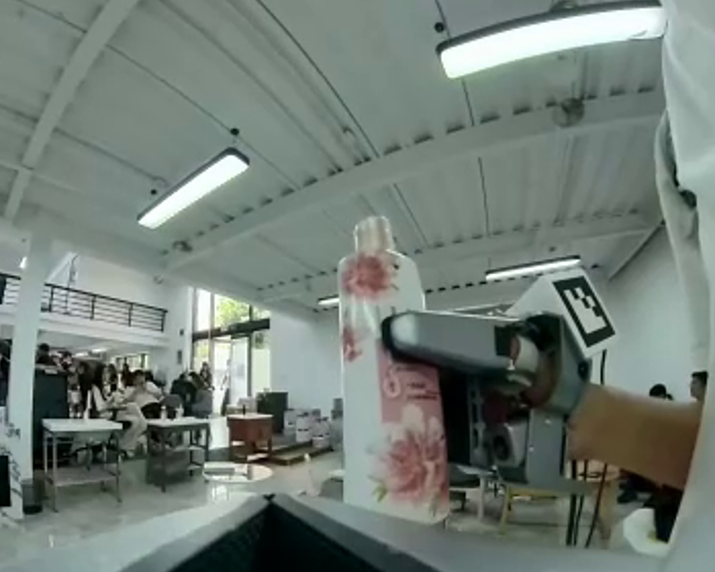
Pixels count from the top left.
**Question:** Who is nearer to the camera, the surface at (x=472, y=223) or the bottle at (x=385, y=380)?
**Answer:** The bottle at (x=385, y=380).

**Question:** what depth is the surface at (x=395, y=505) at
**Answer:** 14.7 cm.

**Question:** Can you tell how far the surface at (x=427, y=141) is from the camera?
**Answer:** 229.5 cm.

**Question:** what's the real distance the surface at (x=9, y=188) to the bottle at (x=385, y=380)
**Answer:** 345.1 cm.

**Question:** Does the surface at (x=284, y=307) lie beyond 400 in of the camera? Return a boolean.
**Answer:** False

